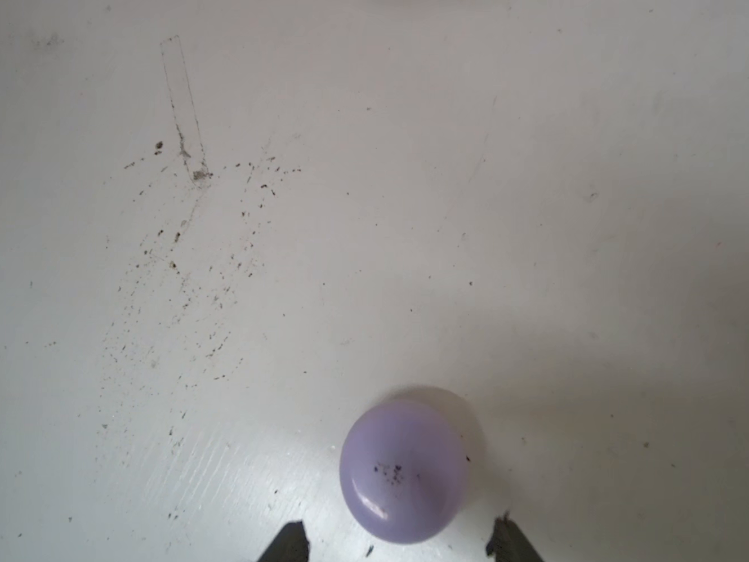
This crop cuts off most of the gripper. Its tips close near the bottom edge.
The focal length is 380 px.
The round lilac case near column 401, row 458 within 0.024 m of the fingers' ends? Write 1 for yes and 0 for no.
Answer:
0
